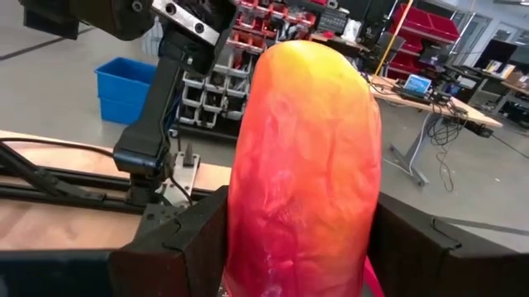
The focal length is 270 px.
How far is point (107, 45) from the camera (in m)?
3.743
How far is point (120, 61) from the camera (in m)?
2.254
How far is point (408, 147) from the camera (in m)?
3.359
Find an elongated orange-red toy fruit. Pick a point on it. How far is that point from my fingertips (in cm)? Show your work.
Where the fingertips would meet: pixel (292, 195), depth ≈ 10.9 cm
Elongated orange-red toy fruit: pixel (306, 181), depth ≈ 8.2 cm
Forward = object depth − fingertip depth = 8.2 − 10.9 = -2.7 cm
Right of the fingertips ≈ 0.2 cm
Down from the fingertips ≈ -0.9 cm
Total distance = √(forward² + right² + down²) = √((-2.7)² + 0.2² + (-0.9)²) = 2.9 cm
